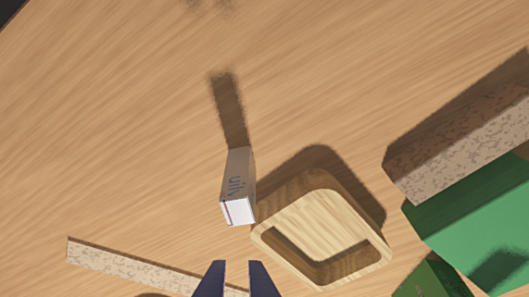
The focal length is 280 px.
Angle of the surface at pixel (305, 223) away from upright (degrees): 90
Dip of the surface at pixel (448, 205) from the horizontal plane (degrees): 90
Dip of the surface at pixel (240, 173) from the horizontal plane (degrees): 90
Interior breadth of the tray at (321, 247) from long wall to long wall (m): 0.061
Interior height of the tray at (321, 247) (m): 0.018
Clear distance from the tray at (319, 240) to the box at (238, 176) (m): 0.026
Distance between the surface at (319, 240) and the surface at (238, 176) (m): 0.112
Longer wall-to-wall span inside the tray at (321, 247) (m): 0.084
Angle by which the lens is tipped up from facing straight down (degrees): 28
